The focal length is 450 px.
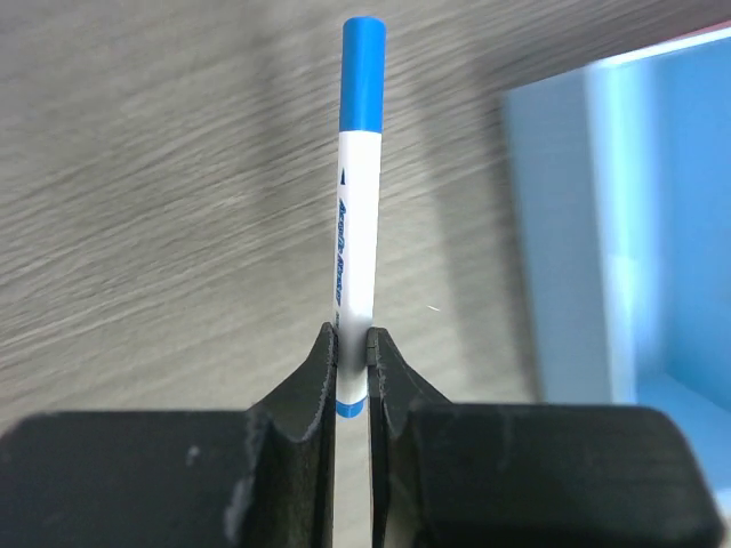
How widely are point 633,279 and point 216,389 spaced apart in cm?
20.7

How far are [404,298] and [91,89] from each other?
0.489 feet

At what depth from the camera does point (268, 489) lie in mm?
36

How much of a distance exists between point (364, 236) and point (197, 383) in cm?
12.1

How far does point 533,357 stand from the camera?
0.745 feet

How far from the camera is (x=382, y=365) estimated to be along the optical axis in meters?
0.104

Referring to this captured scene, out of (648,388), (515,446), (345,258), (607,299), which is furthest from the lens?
(648,388)

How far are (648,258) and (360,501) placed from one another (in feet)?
0.627

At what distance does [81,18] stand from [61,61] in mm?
17

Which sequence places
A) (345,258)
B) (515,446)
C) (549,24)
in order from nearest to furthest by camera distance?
(515,446), (345,258), (549,24)

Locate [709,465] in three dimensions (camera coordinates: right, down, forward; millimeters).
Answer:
(135, 74, 174)

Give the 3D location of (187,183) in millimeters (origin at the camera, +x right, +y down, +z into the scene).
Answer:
(-71, -37, 178)

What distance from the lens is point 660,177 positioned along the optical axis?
20.7 centimetres

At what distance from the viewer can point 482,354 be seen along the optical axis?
8.73 inches

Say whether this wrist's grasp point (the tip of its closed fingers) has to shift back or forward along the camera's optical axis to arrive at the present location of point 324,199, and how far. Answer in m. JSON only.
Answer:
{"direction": "forward", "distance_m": 0.039}

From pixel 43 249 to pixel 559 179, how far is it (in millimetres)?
198

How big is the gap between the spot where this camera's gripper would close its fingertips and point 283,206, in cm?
6.8

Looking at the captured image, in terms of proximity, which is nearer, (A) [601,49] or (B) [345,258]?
(B) [345,258]

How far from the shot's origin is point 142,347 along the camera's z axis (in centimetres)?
19.3

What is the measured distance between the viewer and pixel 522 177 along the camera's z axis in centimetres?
18.9

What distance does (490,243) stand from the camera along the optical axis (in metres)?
0.206

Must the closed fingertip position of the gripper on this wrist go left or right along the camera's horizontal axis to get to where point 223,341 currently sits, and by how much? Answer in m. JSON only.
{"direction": "left", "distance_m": 0.060}

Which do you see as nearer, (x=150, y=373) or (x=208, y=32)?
(x=208, y=32)

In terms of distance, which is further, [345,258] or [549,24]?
[549,24]

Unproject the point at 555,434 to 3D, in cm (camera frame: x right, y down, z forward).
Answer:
(1.4, 1.2, 3.4)

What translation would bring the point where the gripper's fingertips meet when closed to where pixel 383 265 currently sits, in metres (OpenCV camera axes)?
(0.011, -0.023, 0.051)

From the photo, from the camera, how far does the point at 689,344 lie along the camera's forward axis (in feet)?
0.698
